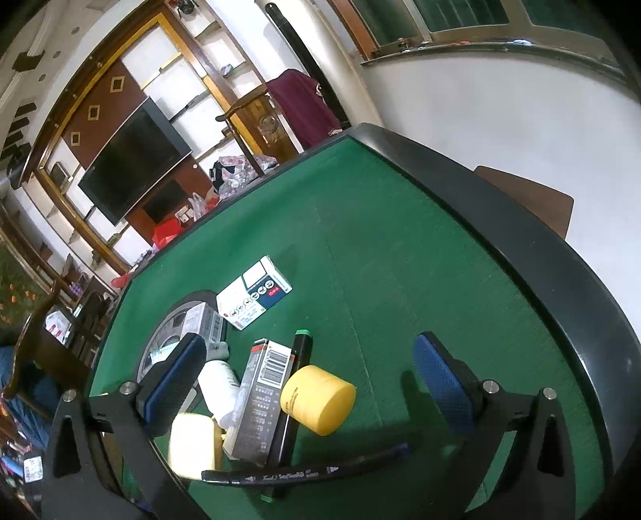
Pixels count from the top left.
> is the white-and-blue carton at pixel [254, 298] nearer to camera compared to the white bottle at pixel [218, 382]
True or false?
False.
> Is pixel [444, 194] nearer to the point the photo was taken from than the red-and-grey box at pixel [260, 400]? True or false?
False.
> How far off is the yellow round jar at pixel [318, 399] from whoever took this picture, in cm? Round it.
13 cm.
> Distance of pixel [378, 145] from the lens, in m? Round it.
0.38 m.
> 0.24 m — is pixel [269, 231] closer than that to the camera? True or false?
False.
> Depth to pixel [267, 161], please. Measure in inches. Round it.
71 in.
